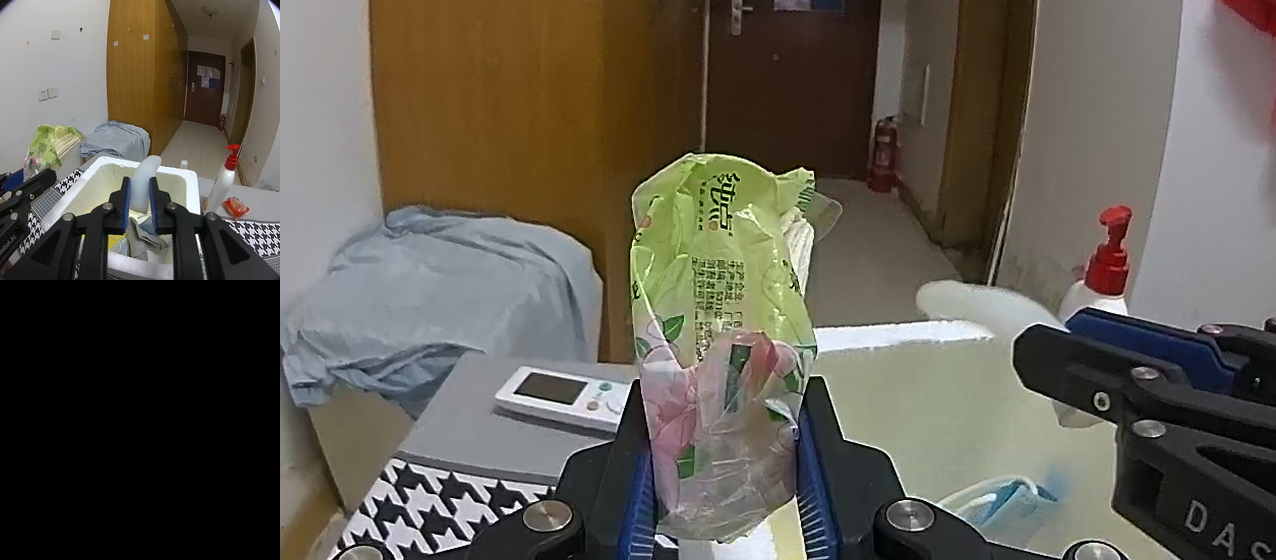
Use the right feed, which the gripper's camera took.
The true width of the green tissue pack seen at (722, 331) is three centimetres.
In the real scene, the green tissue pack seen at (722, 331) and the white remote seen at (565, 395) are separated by thirty-seven centimetres, point to point.
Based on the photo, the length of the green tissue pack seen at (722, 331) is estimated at eight centimetres.
